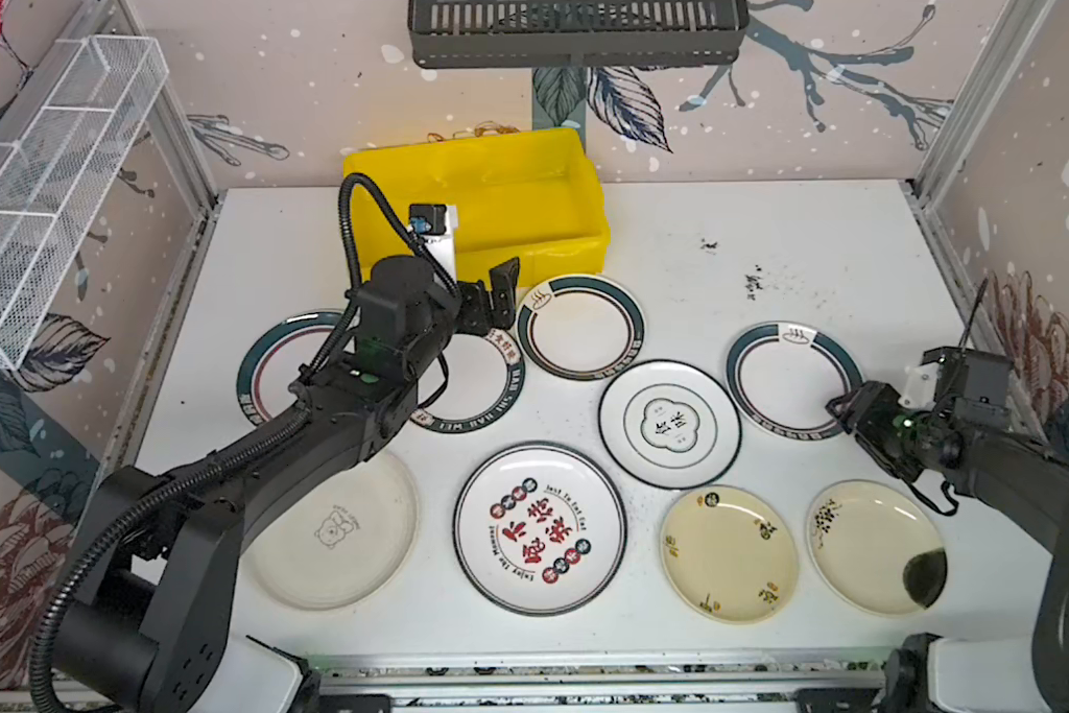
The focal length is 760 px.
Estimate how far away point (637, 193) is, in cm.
125.3
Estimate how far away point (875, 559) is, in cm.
85.6
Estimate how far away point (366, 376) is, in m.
0.68
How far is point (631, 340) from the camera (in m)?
1.05
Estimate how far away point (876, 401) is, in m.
0.84
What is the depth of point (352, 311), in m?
0.68
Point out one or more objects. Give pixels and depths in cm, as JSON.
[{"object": "white plate red characters", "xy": [540, 528], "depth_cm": 88.0}]
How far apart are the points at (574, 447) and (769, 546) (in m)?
0.25
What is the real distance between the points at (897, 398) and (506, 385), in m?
0.47
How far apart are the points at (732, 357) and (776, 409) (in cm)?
8.8
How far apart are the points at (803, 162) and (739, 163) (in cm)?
10.2
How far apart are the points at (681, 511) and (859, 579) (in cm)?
20.2
